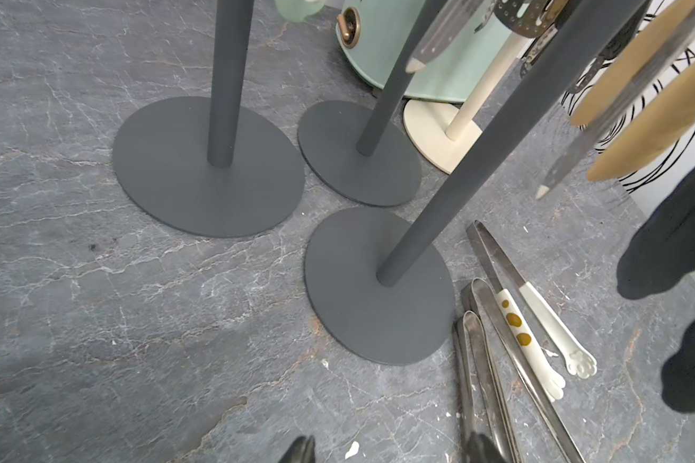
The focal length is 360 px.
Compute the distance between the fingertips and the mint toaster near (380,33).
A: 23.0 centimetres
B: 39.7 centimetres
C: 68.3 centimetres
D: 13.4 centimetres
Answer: B
